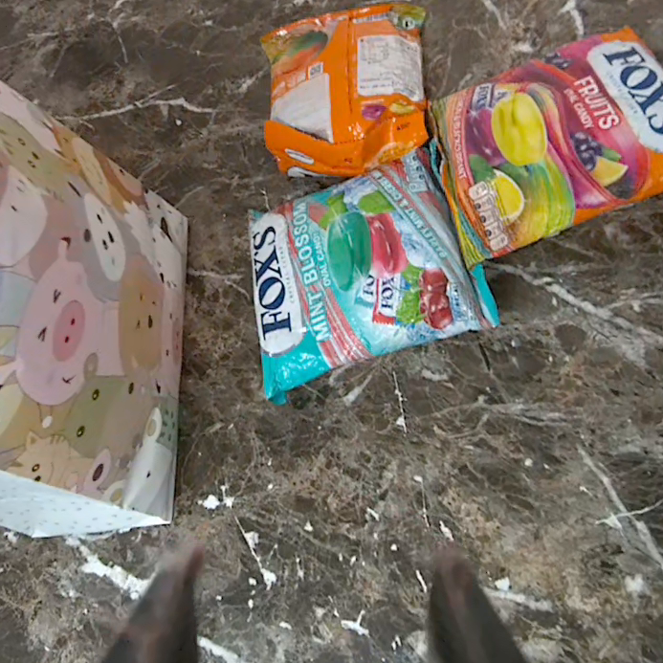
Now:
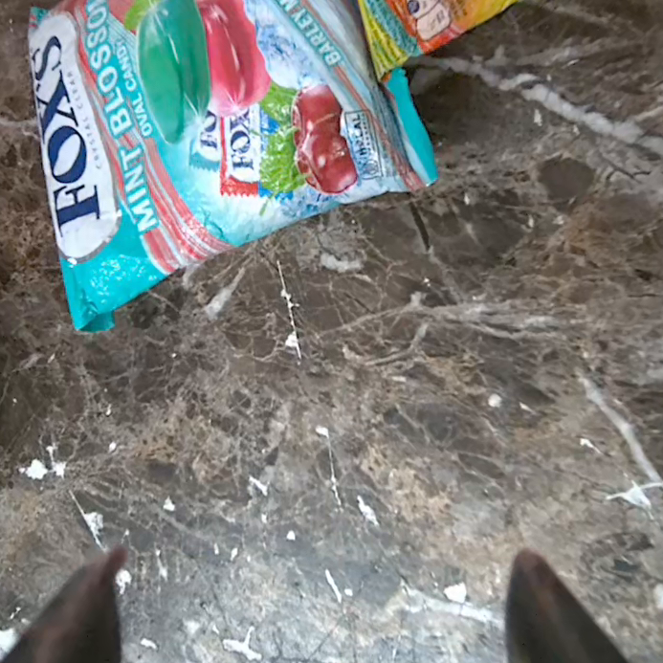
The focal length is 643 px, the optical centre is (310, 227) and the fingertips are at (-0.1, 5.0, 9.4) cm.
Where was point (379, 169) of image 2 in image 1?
[466, 315]
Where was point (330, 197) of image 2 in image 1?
[434, 331]
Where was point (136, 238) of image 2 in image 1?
[314, 344]
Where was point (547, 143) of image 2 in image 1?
[560, 316]
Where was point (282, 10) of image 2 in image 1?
[415, 227]
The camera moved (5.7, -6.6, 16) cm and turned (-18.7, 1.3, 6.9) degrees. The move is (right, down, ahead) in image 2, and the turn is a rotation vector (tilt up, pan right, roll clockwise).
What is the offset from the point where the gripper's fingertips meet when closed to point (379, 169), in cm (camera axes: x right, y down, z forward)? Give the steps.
In image 1: (466, 315)
Lens distortion: small, but non-square pixels can throw off triangulation
Depth by eye ≈ 20.0 cm
Right of the camera = (x - centre x) × depth / focal length = (379 - 310) × 20.0 / 643 = 2.1 cm
Down from the camera = (y - centre y) × depth / focal length = (169 - 227) × 20.0 / 643 = -1.8 cm
Offset = (right, down, depth) - fingertips = (2.1, -1.8, 20.0) - (-0.1, 5.0, 9.4) = (2.2, -6.8, 10.6) cm
Is that point where the fingertips would close? no
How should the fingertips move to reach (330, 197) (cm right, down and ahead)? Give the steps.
In image 1: (434, 331)
Lens distortion: small, but non-square pixels can throw off triangulation
Depth by eye ≈ 21.6 cm
Right of the camera = (x - centre x) × depth / focal length = (330 - 310) × 21.6 / 643 = 0.7 cm
Down from the camera = (y - centre y) × depth / focal length = (197 - 227) × 21.6 / 643 = -1.0 cm
Offset = (right, down, depth) - fingertips = (0.7, -1.0, 21.6) - (-0.1, 5.0, 9.4) = (0.8, -6.0, 12.2) cm
Is that point where the fingertips would close? no
